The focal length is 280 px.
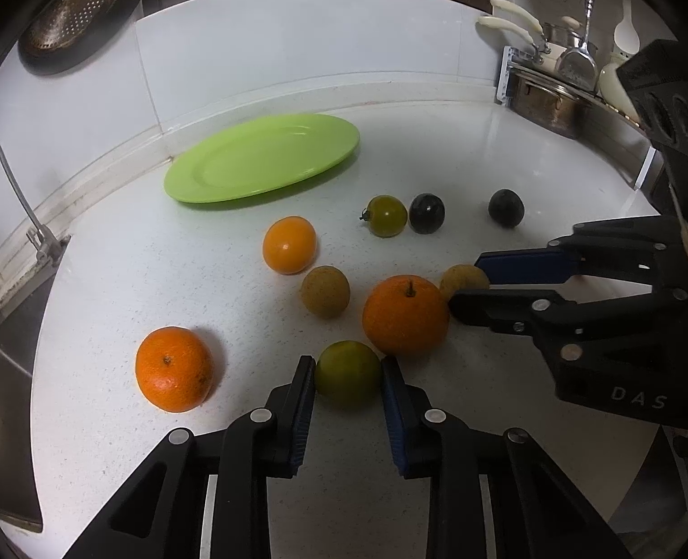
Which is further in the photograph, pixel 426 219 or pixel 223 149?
pixel 223 149

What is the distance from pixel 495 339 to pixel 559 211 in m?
0.188

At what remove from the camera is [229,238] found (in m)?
0.196

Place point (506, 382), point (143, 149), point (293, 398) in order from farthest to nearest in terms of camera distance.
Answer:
1. point (143, 149)
2. point (506, 382)
3. point (293, 398)

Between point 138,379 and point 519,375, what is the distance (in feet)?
0.612

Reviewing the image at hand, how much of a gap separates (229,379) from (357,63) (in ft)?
1.604

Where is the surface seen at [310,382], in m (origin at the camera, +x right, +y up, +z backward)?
(-0.013, -0.039, -0.100)

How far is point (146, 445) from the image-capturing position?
9.8 cm

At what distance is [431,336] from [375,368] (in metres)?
0.027

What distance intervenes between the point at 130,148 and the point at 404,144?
15.40 inches

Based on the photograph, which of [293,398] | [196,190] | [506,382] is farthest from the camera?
[196,190]

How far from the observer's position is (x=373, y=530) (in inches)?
3.08

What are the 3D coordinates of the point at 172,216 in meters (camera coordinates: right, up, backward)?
(-0.165, 0.062, -0.226)

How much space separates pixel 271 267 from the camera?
0.155 m

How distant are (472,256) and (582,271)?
7.9 cm

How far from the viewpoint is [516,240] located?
18.3cm

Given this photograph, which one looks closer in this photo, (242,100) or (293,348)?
(293,348)

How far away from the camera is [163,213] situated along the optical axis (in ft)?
0.766

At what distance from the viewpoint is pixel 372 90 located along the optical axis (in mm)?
403

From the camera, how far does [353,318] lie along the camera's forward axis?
14.6cm

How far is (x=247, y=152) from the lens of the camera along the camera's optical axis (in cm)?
29.0

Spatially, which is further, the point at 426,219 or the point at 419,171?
the point at 419,171

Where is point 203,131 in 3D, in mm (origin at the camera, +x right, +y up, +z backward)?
(-208, 223, -332)
